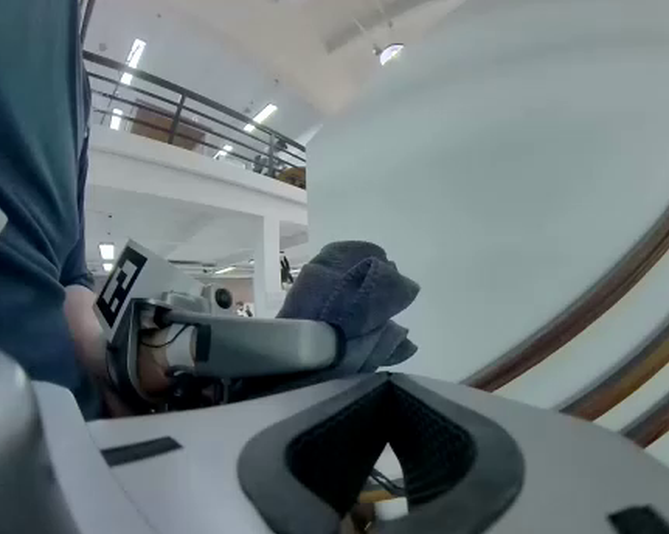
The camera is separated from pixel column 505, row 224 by 45.9 cm.
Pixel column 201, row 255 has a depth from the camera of 496.0 cm.
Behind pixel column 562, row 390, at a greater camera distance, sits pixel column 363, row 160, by 37.1 cm.
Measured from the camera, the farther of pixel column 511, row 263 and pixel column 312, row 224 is pixel column 312, row 224.
